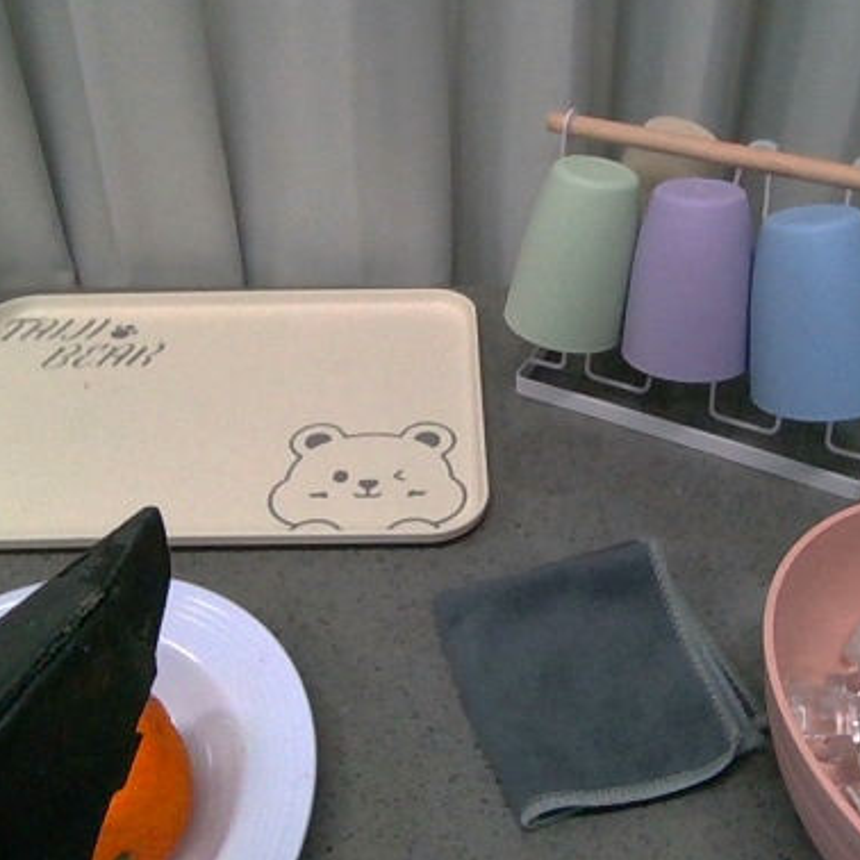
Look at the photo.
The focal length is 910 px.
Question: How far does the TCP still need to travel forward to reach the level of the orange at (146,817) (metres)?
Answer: 0.12 metres

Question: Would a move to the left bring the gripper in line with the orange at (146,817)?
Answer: yes

